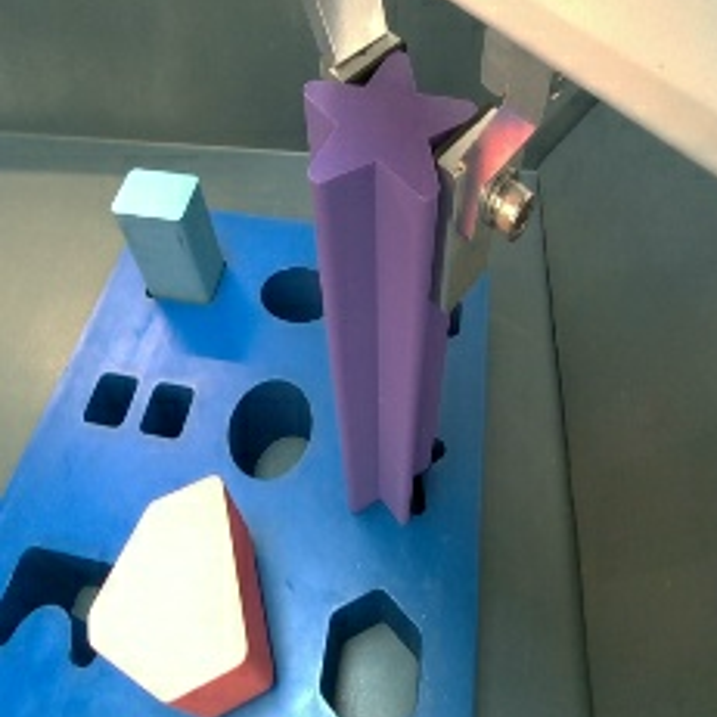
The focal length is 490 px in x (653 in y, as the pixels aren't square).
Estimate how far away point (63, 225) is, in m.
0.384
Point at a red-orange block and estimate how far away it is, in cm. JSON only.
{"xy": [187, 591], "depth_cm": 16.3}
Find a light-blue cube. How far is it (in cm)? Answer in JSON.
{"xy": [162, 234], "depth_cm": 25.2}
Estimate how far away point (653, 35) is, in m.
0.062
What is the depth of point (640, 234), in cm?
29.4
